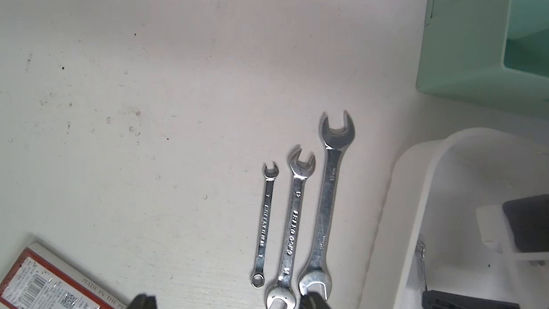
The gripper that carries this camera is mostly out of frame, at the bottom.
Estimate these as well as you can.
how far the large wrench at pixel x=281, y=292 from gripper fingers 8.6 inches
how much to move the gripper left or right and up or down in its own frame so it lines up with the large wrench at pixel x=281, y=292 right by 1.9 inches, then down by 6.6 inches
